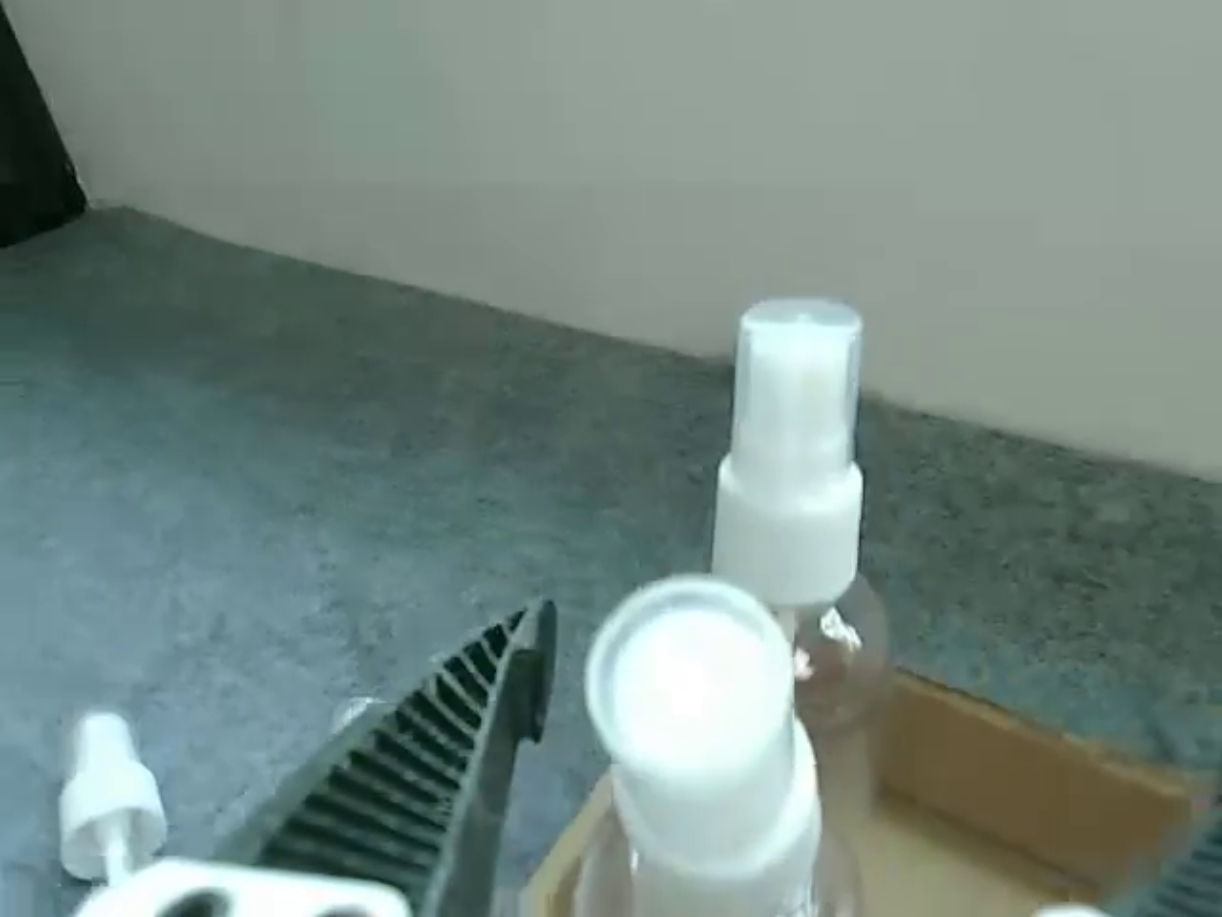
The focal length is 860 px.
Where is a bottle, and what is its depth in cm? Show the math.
Location: (787, 530)
Opposite edges: (719, 575), (856, 563)
Span in the image = √((856 - 719)² + (575 - 563)²) = 138 px
Real span ≈ 2.2 cm
Depth = focal length × real span / span in the image = 860 × 2.2 / 138 = 13.7 cm
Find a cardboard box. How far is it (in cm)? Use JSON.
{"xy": [1007, 816], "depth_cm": 20.5}
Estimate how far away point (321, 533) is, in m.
0.314
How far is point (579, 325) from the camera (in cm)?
42.2
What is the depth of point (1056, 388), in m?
0.321
